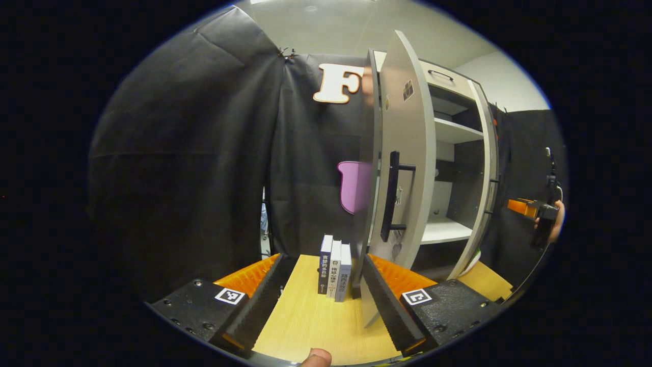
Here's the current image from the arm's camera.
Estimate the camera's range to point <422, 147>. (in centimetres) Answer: ~18.1 cm.
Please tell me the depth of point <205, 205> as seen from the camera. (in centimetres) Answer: ~38.3 cm.
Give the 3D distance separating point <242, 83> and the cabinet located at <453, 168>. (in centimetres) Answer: ~102.3 cm.
